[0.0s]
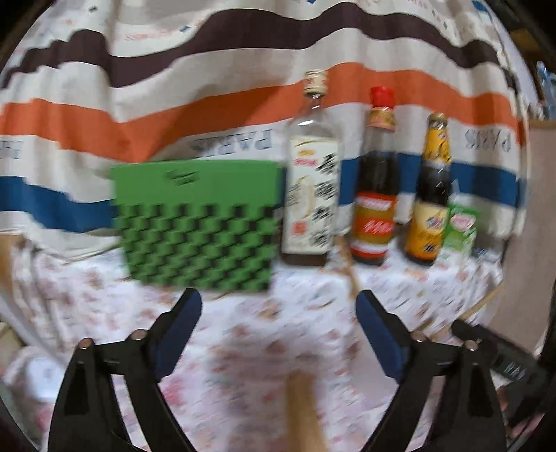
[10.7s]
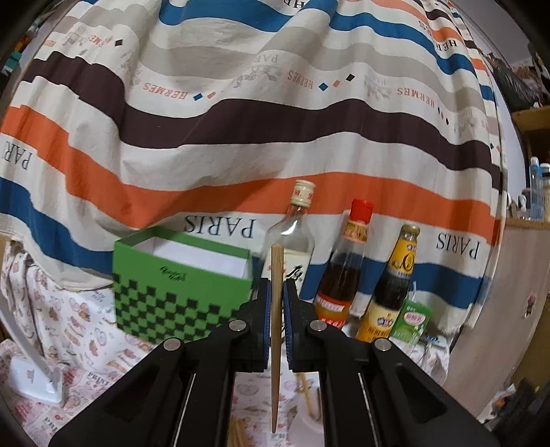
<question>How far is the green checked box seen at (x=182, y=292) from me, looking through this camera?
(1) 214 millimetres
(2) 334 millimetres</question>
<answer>(1) 214 millimetres</answer>
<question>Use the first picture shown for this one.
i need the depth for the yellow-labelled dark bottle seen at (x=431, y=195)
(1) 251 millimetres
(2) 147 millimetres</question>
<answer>(1) 251 millimetres</answer>
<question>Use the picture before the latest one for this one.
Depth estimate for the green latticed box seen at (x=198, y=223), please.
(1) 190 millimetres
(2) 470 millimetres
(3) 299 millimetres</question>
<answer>(1) 190 millimetres</answer>
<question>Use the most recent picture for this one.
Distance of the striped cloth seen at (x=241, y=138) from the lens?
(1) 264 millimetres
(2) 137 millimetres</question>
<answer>(1) 264 millimetres</answer>
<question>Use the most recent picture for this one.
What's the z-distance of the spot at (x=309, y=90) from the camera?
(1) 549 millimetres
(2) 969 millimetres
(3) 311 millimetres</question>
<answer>(3) 311 millimetres</answer>
